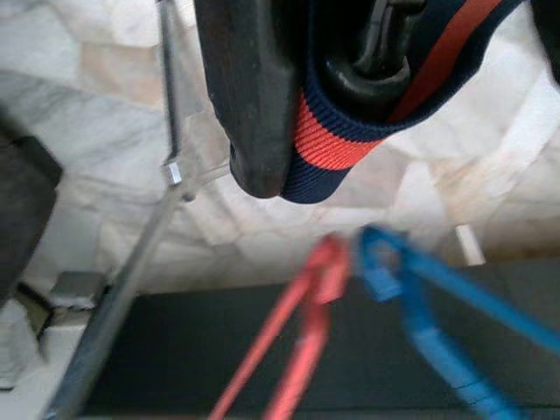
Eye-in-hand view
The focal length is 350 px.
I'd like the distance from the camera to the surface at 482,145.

33.4 in.

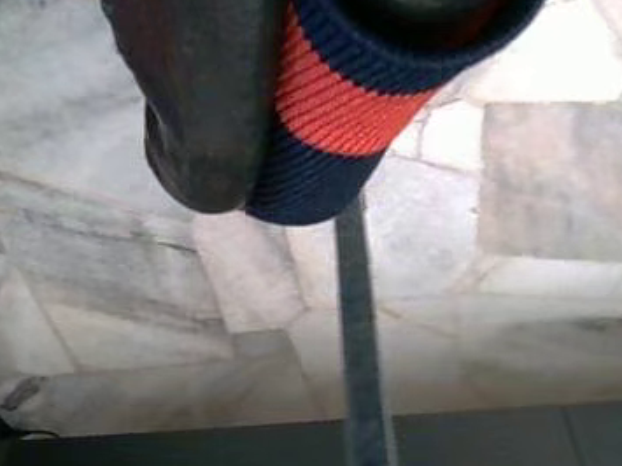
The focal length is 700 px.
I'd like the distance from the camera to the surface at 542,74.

32.1 in.

